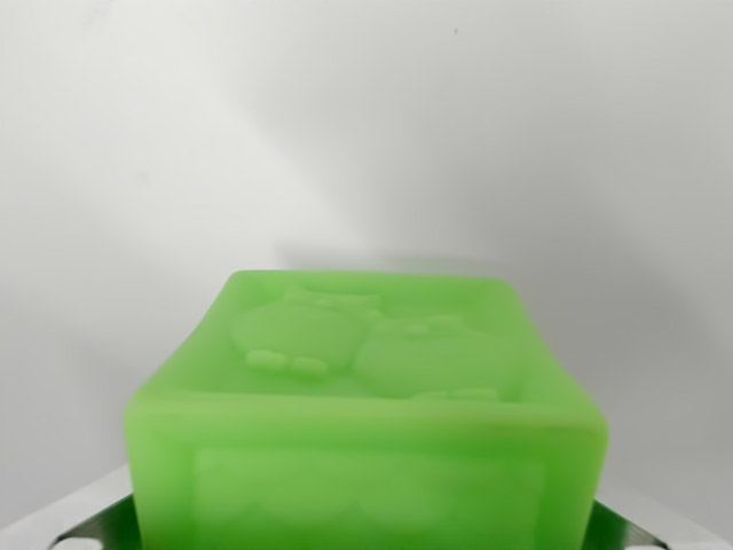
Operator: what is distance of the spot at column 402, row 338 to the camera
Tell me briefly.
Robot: The spot at column 402, row 338 sits about 9 cm away.
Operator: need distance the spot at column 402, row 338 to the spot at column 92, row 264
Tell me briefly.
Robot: Around 9 cm.
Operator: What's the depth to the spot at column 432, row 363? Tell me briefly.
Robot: That's 8 cm.
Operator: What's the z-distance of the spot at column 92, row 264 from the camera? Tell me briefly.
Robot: I'd say 14 cm.
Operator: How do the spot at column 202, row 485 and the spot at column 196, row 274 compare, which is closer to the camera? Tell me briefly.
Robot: Should be the spot at column 202, row 485.
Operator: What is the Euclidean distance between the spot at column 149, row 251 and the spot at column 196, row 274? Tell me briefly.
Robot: approx 1 cm
